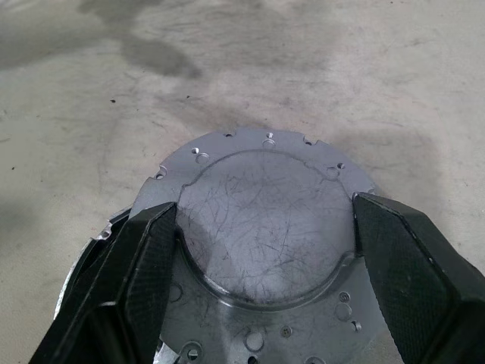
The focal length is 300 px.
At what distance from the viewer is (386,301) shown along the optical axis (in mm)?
77

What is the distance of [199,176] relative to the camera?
11.1 cm

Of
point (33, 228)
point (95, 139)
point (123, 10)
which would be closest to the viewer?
point (33, 228)

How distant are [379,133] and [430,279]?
0.11 m

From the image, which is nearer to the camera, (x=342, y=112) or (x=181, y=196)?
(x=181, y=196)

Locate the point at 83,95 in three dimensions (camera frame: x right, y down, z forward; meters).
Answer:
(-0.098, -0.054, 0.186)

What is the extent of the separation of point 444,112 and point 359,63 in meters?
0.06

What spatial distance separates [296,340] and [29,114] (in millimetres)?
195

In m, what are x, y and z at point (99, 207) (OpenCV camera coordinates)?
(-0.070, 0.013, 0.148)

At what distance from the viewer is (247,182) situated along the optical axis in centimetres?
10.8

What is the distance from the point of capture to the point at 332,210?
10.2cm

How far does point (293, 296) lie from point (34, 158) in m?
0.16

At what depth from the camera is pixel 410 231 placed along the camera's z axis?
0.231ft

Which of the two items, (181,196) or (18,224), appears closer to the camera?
(181,196)

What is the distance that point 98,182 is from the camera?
0.15m

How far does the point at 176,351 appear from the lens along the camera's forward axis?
0.264 feet

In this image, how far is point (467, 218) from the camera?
5.04 inches
